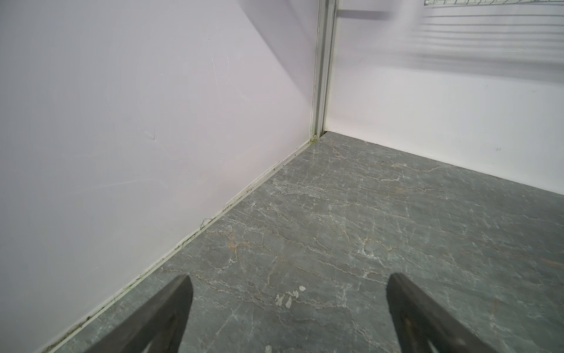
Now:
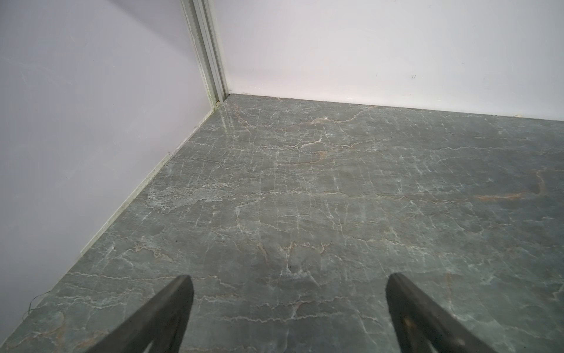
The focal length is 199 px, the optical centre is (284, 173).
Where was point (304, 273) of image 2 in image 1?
[375, 257]
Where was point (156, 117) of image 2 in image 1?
[281, 136]
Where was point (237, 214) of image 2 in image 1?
[330, 209]
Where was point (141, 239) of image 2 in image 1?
[270, 204]
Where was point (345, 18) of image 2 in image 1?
[438, 93]
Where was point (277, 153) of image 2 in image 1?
[361, 180]
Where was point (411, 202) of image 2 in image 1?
[472, 243]
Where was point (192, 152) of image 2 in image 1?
[299, 163]
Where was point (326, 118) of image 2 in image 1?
[405, 165]
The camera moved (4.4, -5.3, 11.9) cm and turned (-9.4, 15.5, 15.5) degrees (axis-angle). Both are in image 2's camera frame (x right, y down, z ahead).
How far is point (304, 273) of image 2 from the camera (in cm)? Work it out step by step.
In image 1: (375, 257)
Lens distortion: small, but non-square pixels can throw off triangulation
Estimated depth ≈ 18.2 cm
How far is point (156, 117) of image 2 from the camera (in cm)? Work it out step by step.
In image 1: (281, 136)
Lens distortion: small
With the camera's turn undone = (281, 136) rotated by (9.4, -15.5, -15.5) degrees = (209, 108)
Parallax in x = 209 − 156 = 53 px
Pixels from centre = 209 − 284 = -75 px
Depth = (focal length × move right − pixels from centre × move ahead) ÷ parallax = (199 × 4.4 − (-75) × 11.9) ÷ 53 = (875.6 − (-892.5)) ÷ 53 = 1768.1 ÷ 53 = 33.4 cm
